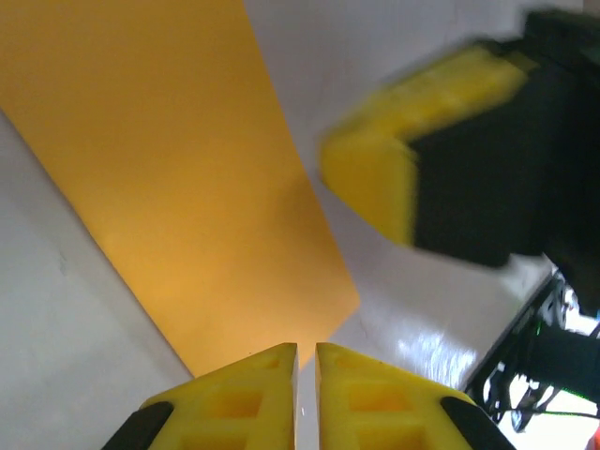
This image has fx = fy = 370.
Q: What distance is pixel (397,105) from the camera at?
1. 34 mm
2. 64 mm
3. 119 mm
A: 3
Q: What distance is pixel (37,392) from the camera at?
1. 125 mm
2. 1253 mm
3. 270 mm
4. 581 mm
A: 1
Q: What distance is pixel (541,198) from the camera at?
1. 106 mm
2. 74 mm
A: 1
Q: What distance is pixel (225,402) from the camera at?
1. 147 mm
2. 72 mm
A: 2
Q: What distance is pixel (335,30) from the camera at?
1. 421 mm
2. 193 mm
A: 2
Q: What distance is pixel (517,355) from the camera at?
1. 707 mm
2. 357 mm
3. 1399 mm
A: 2
